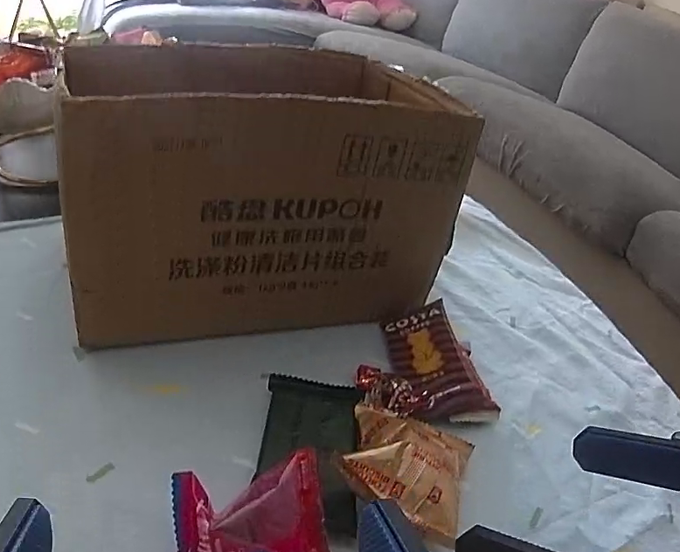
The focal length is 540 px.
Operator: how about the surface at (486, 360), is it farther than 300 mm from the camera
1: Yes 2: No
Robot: 1
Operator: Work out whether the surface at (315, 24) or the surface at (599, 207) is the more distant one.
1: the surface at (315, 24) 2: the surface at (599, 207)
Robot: 1
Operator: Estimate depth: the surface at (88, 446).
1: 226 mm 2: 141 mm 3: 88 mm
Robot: 1
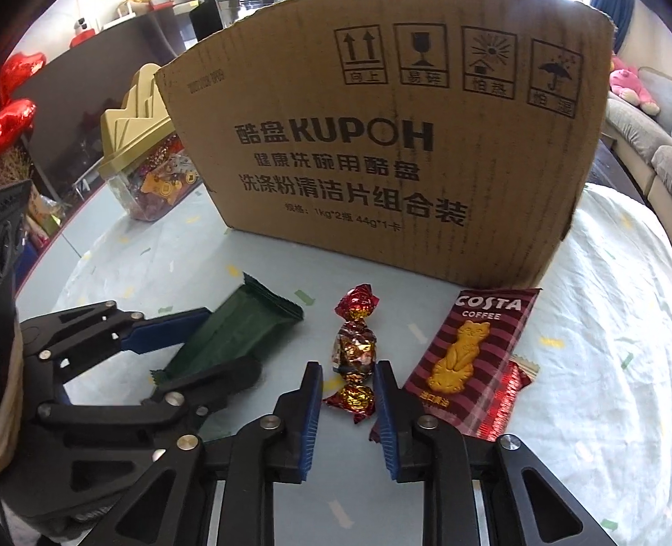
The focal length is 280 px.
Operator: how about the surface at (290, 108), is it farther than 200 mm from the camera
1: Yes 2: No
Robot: 2
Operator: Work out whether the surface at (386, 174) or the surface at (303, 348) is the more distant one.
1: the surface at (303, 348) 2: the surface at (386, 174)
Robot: 1
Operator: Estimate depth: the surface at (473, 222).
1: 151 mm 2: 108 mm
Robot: 2
